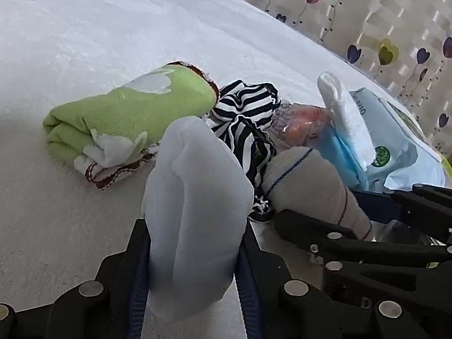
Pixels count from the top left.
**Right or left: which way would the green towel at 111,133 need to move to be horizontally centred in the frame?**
Right.

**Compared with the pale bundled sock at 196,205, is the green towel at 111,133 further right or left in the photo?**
Left.

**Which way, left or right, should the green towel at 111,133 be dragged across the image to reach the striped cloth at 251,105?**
Right.

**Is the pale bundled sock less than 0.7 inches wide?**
No.

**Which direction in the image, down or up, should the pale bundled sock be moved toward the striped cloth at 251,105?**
Up.

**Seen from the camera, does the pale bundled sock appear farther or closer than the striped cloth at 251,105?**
Closer.

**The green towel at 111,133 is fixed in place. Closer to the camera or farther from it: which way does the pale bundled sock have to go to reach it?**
Farther.

